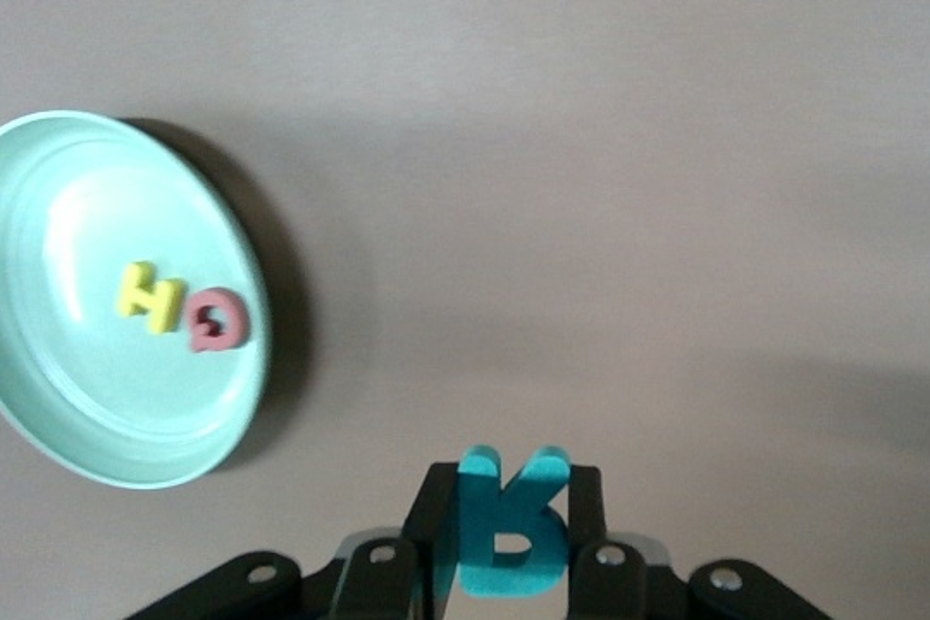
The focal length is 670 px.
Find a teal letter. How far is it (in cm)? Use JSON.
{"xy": [493, 512], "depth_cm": 14.4}
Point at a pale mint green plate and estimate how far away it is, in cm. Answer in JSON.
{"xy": [138, 410], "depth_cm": 37.0}
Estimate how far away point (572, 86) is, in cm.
28.0
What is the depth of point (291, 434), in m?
0.35
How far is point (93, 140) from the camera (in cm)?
33.3
